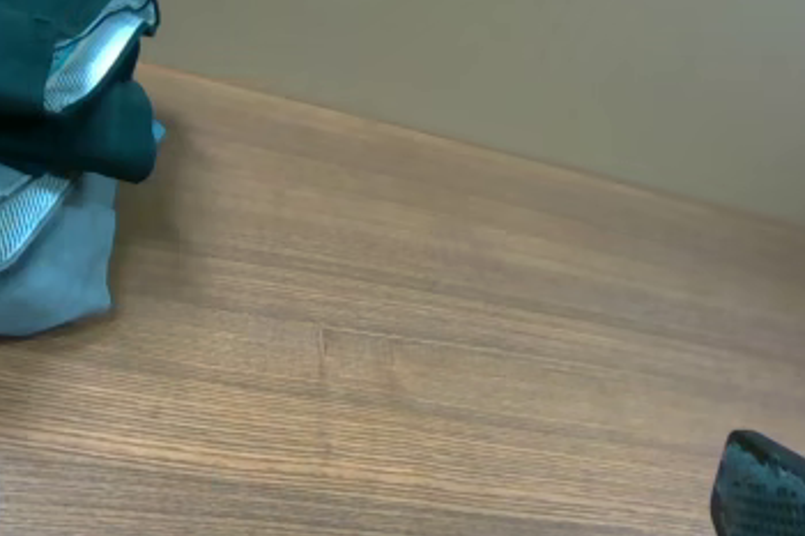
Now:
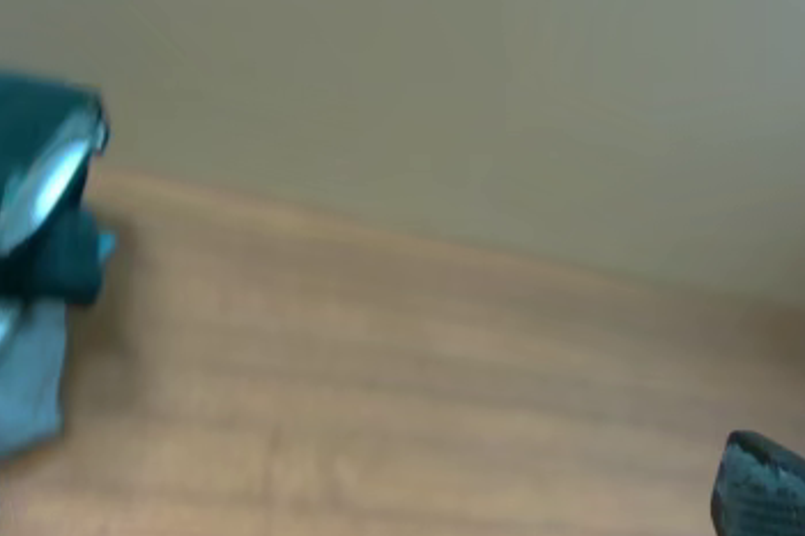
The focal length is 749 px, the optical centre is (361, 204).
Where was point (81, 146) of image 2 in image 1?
[133, 20]
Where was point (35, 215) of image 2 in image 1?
[86, 80]
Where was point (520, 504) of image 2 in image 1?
[584, 413]
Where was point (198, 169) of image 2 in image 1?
[248, 65]
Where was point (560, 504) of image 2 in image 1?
[624, 415]
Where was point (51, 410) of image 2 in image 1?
[102, 288]
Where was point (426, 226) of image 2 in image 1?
[482, 136]
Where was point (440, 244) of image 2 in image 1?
[496, 155]
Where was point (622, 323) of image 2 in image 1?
[684, 244]
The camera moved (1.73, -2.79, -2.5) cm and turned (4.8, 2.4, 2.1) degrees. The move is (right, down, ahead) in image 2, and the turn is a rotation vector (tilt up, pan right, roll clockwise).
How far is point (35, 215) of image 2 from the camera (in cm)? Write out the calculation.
Same point in image 1: (86, 80)
Lens distortion: small
Without the rotation = (86, 80) rotated by (-4.8, -2.4, -2.1) degrees = (49, 153)
Disparity in y = 153 − 215 = -62 px
Pixels from centre = 153 − 204 = -51 px
Depth = (focal length × move down − pixels from centre × move ahead) ÷ disparity = (749 × (-2.79) − (-51) × (-2.5)) ÷ (-62) = (-2089.71 − 127.5) ÷ (-62) = -2217.21 ÷ (-62) = 35.8 cm
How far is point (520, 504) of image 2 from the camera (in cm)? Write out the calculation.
Same point in image 1: (584, 413)
Lens distortion: small
Without the rotation = (584, 413) rotated by (-4.8, -2.4, -2.1) degrees = (564, 471)
Disparity in x = 564 − 520 = 44 px
Pixels from centre = 564 − 361 = 203 px
Depth = (focal length × move right − pixels from centre × move ahead) ÷ disparity = (749 × 1.73 − 203 × (-2.5)) ÷ 44 = (1295.77 − (-507.5)) ÷ 44 = 1803.27 ÷ 44 = 41.0 cm
